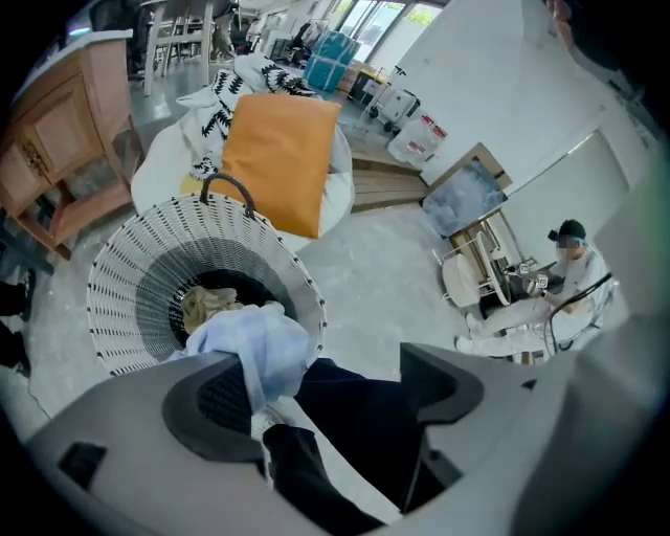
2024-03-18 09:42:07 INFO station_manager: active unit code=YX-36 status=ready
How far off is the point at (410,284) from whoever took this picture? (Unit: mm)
1096 mm

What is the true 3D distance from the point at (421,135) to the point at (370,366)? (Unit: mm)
2082 mm

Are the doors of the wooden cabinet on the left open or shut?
The wooden cabinet's doors are shut.

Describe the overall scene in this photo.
A gripper holds a pale blue cloth at a woven black-and-white basket on a grey floor. Behind the basket, an orange cushion and a black-and-white patterned fabric rest on a white seat, with a wooden cabinet to the left. On the right, a person in a dark cap and light clothing is sitting near a white wall.

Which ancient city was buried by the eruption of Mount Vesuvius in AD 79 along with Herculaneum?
Pompeii

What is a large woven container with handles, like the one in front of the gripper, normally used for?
Holding laundry or household items

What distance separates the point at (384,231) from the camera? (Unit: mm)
1179 mm

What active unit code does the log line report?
The active unit code is YX-36.

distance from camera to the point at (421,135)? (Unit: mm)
1229 mm

